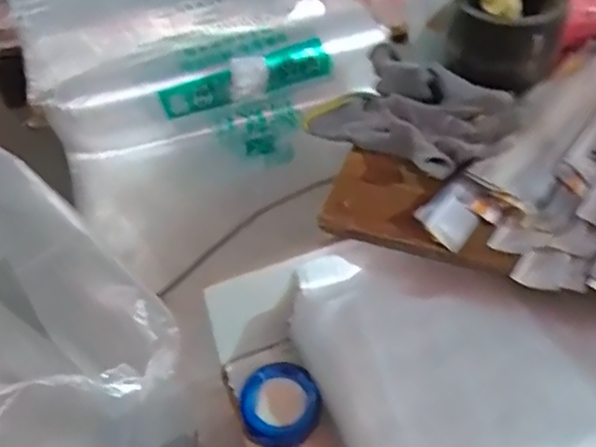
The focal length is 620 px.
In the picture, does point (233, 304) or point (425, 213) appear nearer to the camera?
point (425, 213)

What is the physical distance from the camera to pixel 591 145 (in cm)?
49.3

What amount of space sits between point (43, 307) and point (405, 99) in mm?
336

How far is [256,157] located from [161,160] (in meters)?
0.16

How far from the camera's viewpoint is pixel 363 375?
485 millimetres

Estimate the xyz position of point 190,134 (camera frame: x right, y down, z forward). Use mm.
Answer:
(-174, -143, 1009)

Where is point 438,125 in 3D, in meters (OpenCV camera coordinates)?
(0.119, -0.083, 0.527)

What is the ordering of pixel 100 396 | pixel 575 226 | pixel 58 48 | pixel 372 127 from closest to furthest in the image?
pixel 100 396 < pixel 575 226 < pixel 372 127 < pixel 58 48

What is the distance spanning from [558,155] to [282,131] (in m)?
0.60

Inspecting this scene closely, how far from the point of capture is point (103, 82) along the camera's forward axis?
94.9 centimetres

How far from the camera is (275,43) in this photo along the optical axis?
101.6 cm

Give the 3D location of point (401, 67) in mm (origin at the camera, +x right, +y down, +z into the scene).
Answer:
(90, -136, 543)

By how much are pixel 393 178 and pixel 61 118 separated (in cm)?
58.2

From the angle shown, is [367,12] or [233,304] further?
[367,12]

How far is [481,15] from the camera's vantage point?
539 millimetres

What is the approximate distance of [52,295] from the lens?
1.478ft

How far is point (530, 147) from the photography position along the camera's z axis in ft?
1.60

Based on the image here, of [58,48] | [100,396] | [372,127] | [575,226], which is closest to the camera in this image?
[100,396]

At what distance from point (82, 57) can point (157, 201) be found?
25.1 cm

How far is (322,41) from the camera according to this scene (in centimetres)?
107.0

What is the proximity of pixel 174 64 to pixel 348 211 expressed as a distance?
1.950ft

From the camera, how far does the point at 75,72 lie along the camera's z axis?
3.120ft
